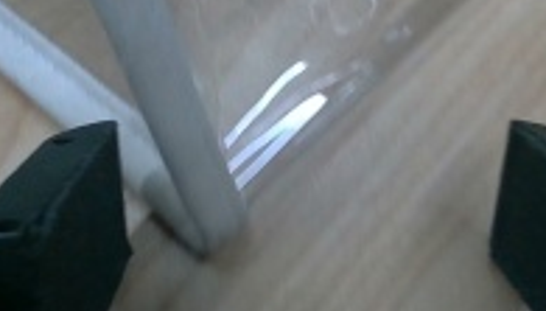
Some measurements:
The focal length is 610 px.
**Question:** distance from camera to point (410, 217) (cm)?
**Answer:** 11.2cm

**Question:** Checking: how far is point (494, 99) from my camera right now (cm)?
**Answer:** 12.2cm

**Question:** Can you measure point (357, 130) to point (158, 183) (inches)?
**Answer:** 1.6in

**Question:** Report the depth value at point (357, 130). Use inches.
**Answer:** 4.7in

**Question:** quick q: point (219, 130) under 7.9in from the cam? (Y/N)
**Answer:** Y

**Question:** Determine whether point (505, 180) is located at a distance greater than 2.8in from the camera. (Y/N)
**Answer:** Y

